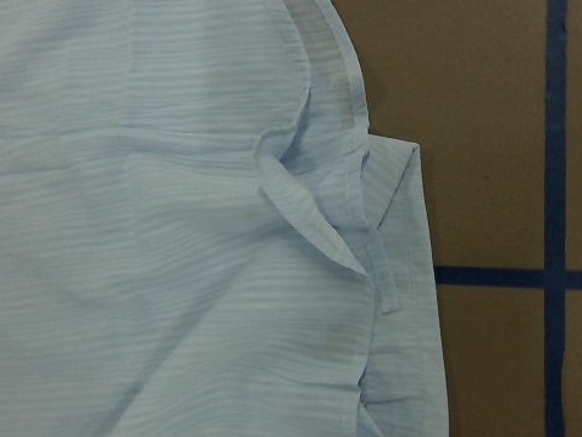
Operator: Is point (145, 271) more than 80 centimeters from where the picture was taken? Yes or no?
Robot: No
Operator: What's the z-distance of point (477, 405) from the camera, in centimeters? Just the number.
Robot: 29.3
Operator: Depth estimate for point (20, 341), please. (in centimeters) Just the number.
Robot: 36.8
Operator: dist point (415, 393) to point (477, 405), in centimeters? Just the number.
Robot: 3.2
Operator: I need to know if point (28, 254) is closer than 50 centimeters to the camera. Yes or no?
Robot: Yes
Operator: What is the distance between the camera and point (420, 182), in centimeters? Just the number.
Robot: 29.8
